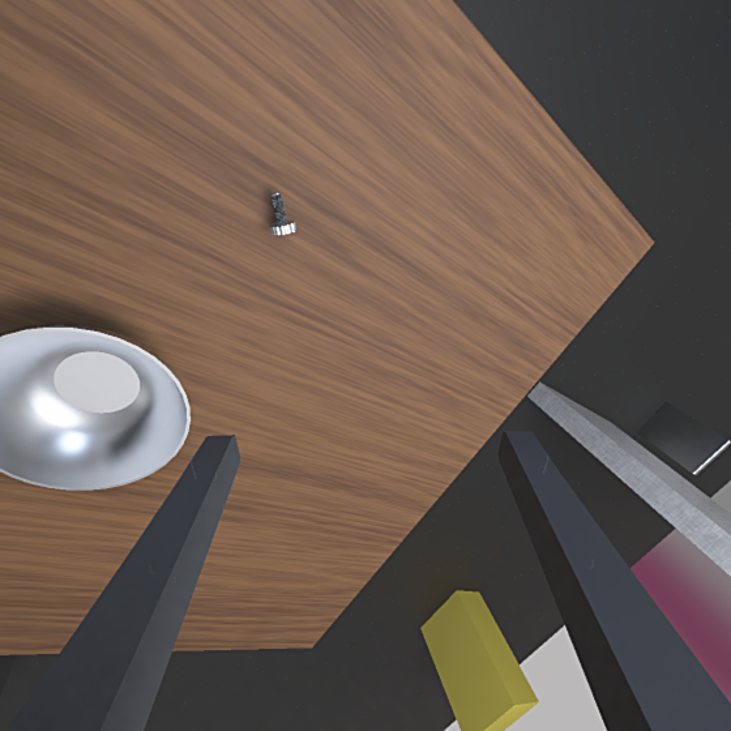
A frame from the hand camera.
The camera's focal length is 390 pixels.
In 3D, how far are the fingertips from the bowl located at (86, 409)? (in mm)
roughly 410 millimetres
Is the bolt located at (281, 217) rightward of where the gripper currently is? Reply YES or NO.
NO.
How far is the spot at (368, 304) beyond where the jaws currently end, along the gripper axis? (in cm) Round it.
Around 33 centimetres forward.
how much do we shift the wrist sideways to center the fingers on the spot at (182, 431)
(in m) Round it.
My estimate is 0.18 metres left.
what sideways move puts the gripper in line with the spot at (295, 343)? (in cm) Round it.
8 centimetres left.
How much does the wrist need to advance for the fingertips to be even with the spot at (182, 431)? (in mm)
It's 217 millimetres.
